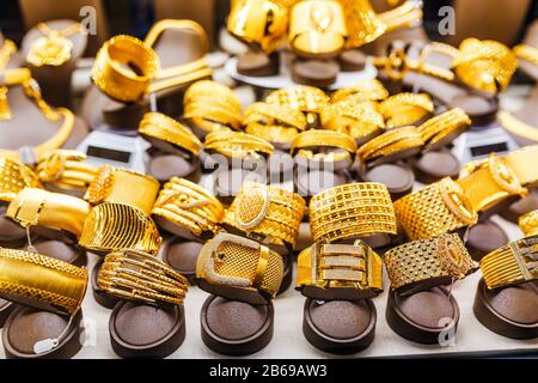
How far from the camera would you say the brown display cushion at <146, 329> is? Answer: approximately 0.606 m
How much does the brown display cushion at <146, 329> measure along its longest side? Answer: approximately 0.056 m
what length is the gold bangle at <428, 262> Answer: approximately 0.063 m
